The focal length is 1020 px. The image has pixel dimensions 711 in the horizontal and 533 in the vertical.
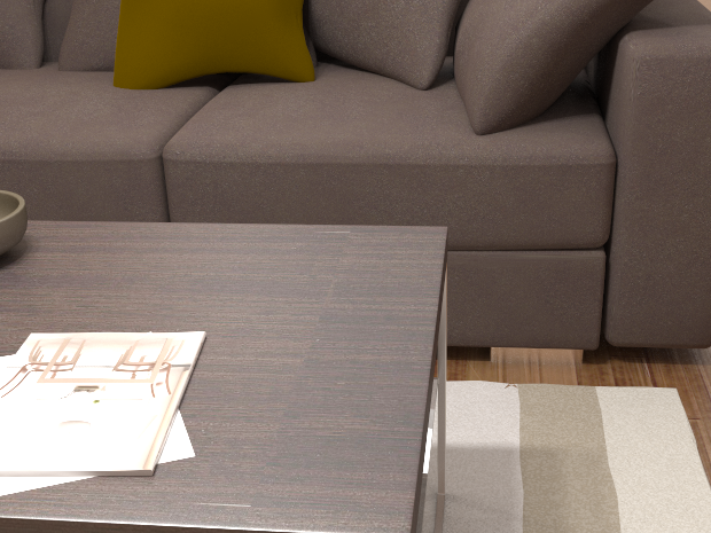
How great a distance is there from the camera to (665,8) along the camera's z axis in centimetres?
254

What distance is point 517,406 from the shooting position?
88.8 inches

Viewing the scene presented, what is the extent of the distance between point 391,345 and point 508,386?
1072 mm

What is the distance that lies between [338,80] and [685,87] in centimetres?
96

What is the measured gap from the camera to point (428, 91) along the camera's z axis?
2576 mm

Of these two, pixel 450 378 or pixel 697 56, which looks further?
pixel 450 378

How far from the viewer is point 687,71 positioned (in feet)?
6.97

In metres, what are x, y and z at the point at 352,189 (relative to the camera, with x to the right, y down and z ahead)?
(-0.01, -0.17, 2.30)

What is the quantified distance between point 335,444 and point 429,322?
327 mm

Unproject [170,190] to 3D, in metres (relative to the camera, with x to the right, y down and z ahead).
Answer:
(-0.43, -0.17, 2.37)

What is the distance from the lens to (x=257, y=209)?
2.35 m

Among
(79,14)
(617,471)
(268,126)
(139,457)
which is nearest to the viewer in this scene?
(139,457)

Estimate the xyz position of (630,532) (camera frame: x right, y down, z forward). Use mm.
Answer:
(500, 484, 1826)

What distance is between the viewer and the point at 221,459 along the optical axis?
1.10 meters

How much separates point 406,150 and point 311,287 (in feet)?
2.66

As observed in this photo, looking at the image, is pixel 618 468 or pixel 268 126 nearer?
pixel 618 468

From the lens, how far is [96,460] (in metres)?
1.09

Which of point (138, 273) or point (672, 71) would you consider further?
point (672, 71)

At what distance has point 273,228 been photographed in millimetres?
1761

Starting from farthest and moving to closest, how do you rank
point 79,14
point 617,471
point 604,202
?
point 79,14 → point 604,202 → point 617,471

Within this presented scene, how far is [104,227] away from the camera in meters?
1.79

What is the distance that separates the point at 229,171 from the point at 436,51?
2.07 ft

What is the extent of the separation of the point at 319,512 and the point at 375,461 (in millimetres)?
107
